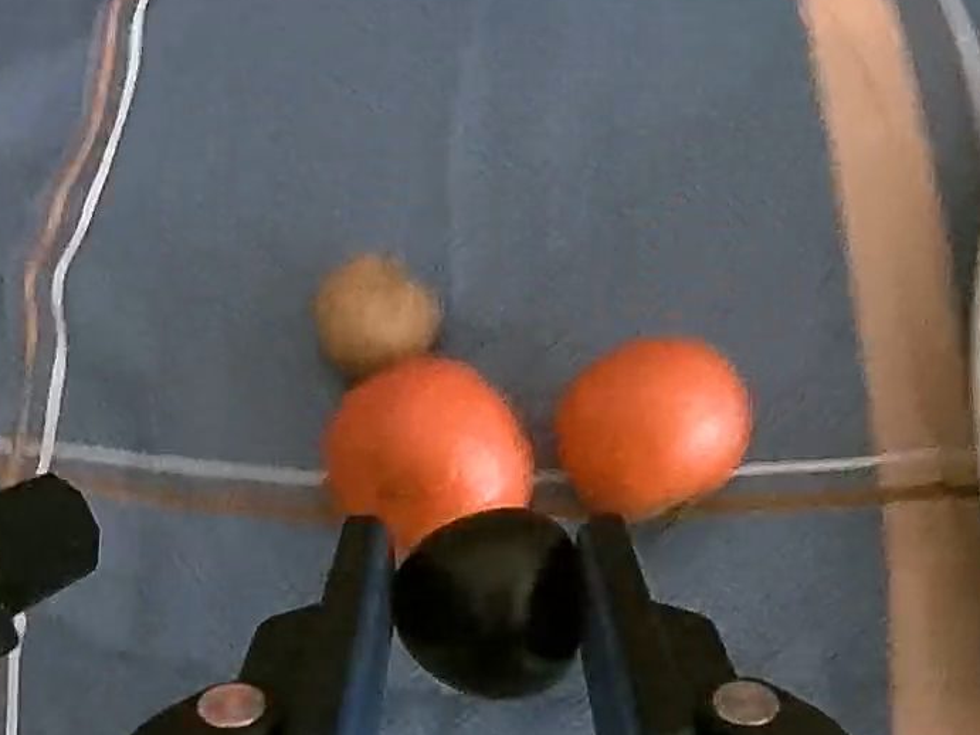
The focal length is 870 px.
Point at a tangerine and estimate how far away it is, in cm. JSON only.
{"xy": [655, 422], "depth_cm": 15.1}
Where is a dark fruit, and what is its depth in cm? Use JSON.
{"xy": [490, 588], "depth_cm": 10.6}
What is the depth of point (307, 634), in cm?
9.1
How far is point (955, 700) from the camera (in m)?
0.15
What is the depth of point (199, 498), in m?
0.18
